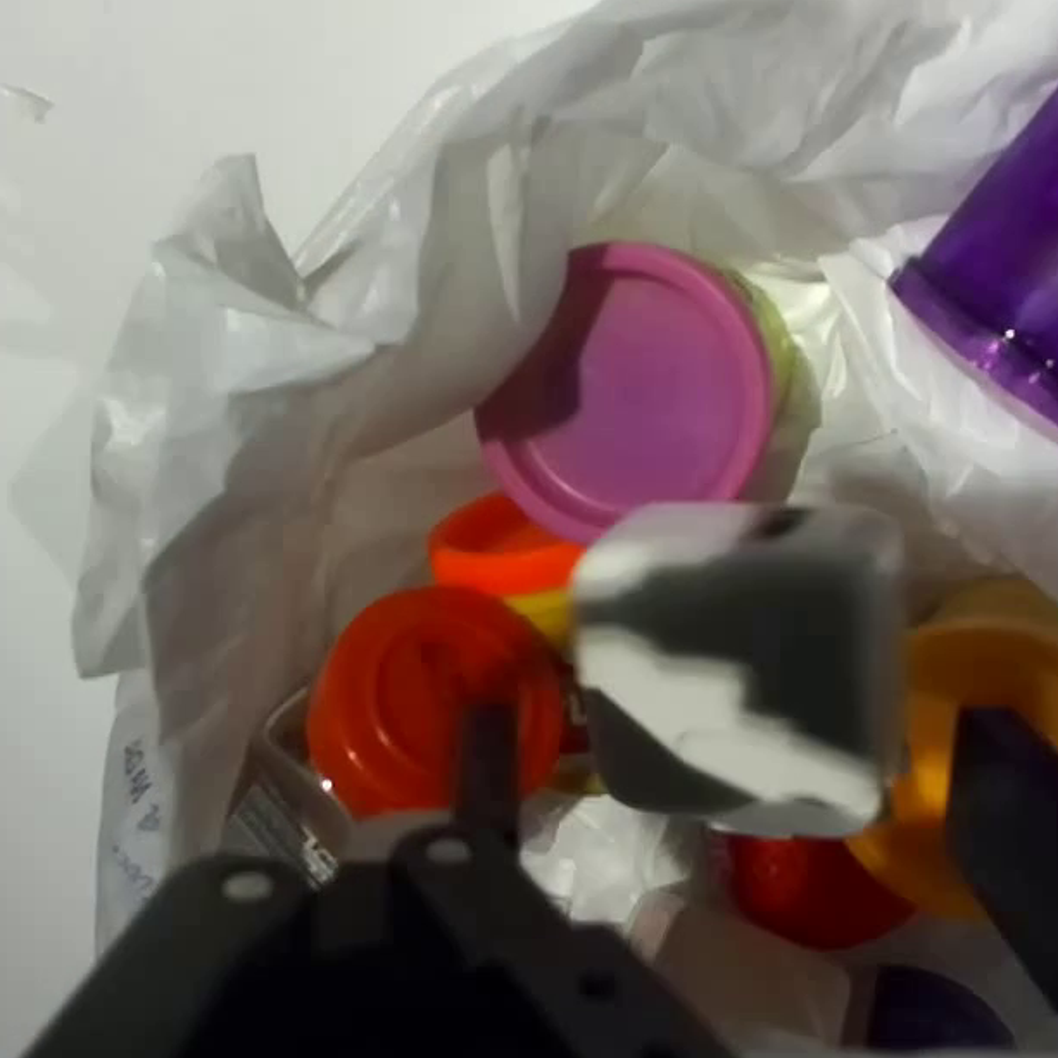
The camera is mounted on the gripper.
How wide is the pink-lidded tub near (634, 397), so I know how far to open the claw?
My estimate is 0.042 m.
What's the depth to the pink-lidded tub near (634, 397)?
I'd say 0.207 m.
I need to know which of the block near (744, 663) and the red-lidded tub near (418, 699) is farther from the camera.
The red-lidded tub is farther.
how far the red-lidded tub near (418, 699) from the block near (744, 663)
Around 0.065 m, point to point.
